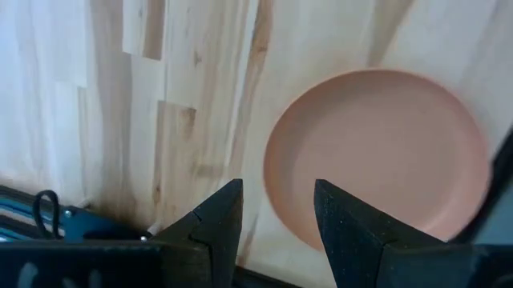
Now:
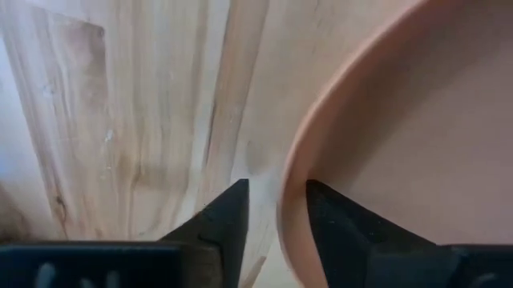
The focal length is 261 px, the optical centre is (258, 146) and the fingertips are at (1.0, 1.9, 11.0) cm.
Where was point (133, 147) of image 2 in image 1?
[199, 157]
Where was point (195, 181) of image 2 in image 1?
[225, 172]
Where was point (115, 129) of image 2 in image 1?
[193, 149]
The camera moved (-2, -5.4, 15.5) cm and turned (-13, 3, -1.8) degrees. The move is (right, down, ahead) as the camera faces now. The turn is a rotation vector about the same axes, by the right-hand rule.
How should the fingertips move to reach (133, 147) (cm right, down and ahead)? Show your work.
Match in image 1: (199, 157)
Lens distortion: small
Without the rotation = (199, 157) rotated by (13, -3, 1.8) degrees = (184, 95)
Disparity in y = 95 - 147 = -52 px
Pixels from centre = 95 - 146 = -51 px
Depth = (focal length · move down - pixels from centre · move ahead) / disparity = (261 · (-5.4) - (-51) · 15.5) / (-52) = (-1409.4 - (-790.5)) / (-52) = -618.9 / (-52) = 11.9 cm
Right of the camera = (x - centre x) · depth / focal length = (133 - 258) · 11.9 / 261 = -5.7 cm
Down from the camera = (y - centre y) · depth / focal length = (147 - 146) · 11.9 / 261 = 0.0 cm
From the fingertips = (right, down, depth) - fingertips = (-5.7, 0.0, 11.9) - (1.0, 1.9, 11.0) = (-6.7, -1.9, 0.9) cm
Between the fingers? no
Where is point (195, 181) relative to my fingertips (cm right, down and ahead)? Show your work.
Match in image 1: (225, 172)
Lens distortion: small
Without the rotation = (225, 172) rotated by (13, -3, 1.8) degrees = (211, 111)
Disparity in y = 111 - 181 = -70 px
Pixels from centre = 111 - 146 = -35 px
Depth = (focal length · move down - pixels from centre · move ahead) / disparity = (261 · (-5.4) - (-35) · 15.5) / (-70) = (-1409.4 - (-542.5)) / (-70) = -866.9 / (-70) = 12.4 cm
Right of the camera = (x - centre x) · depth / focal length = (195 - 258) · 12.4 / 261 = -3.0 cm
Down from the camera = (y - centre y) · depth / focal length = (181 - 146) · 12.4 / 261 = 1.7 cm
From the fingertips = (right, down, depth) - fingertips = (-3.0, 1.7, 12.4) - (1.0, 1.9, 11.0) = (-4.0, -0.2, 1.4) cm
Between the fingers? maybe
